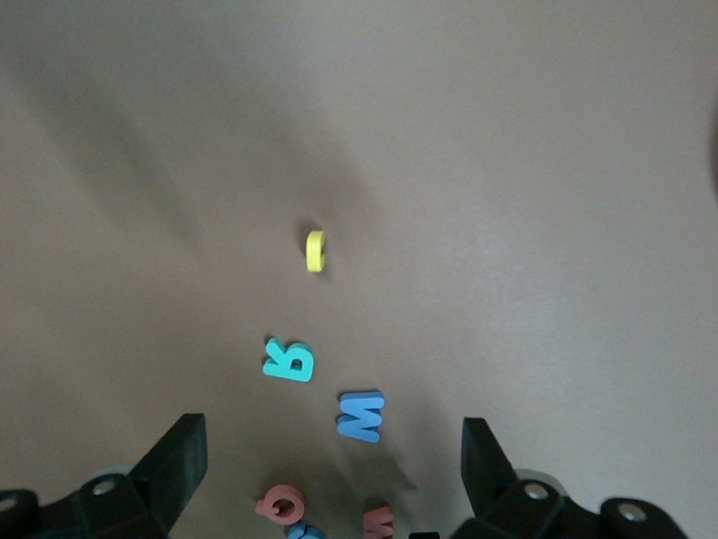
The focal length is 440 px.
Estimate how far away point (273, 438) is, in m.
0.33
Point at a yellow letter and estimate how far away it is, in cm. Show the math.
Location: (316, 250)
Edges: (315, 230), (315, 272)
Size in the image = 272 - 230 = 42 px
Actual size ≈ 2.5 cm
Depth = focal length * actual size / size in the image = 440 * 2.5 / 42 = 26.2 cm
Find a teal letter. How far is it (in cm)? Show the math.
Location: (290, 359)
Edges: (267, 356), (314, 364)
Size in the image = sqrt((314 - 267)^2 + (364 - 356)^2) = 48 px
Actual size ≈ 3.3 cm
Depth = focal length * actual size / size in the image = 440 * 3.3 / 48 = 30.2 cm
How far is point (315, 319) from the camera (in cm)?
29.9
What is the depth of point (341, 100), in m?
0.26
